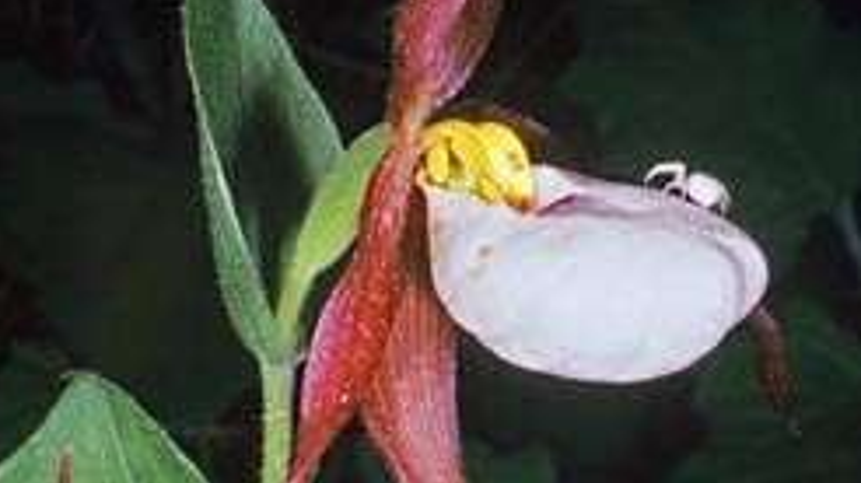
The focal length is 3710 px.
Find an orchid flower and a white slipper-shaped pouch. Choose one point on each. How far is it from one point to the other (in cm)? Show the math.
Orchid flower: at (491, 243), depth ≈ 29.4 cm
White slipper-shaped pouch: at (593, 274), depth ≈ 28.7 cm
Offset across the image ≈ 0.8 cm
Depth offset = 29.4 - 28.7 = 0.7 cm
Total distance = √(offset across the image² + depth offset²) = √(0.8² + 0.7²) = 1.1 cm
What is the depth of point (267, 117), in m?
0.317
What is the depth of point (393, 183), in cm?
29.6
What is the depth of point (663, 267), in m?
0.285
